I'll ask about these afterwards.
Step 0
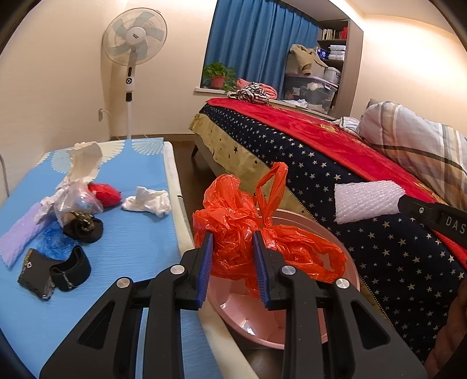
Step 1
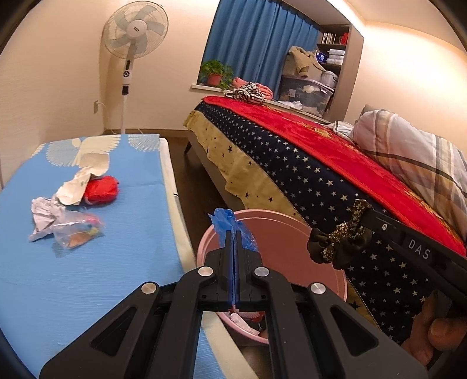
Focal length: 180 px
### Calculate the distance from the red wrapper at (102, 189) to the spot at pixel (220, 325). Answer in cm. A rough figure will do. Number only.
27

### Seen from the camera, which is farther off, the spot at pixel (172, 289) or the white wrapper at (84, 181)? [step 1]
white wrapper at (84, 181)

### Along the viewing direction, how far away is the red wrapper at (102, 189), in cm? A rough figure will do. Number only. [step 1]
24

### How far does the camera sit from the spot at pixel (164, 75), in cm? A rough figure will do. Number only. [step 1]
119

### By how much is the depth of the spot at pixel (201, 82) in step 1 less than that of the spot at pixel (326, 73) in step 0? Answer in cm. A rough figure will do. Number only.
36

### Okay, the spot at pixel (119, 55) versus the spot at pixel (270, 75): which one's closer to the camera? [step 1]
spot at pixel (119, 55)

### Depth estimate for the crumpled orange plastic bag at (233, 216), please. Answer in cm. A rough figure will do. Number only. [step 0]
13

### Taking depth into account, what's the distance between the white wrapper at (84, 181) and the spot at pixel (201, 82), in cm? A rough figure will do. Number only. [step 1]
173

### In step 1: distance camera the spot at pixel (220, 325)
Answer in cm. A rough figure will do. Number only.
15

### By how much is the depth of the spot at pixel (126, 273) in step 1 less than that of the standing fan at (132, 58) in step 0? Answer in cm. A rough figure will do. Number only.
68

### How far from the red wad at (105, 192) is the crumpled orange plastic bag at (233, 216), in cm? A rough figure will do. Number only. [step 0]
24

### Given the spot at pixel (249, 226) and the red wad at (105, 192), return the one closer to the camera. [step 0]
spot at pixel (249, 226)

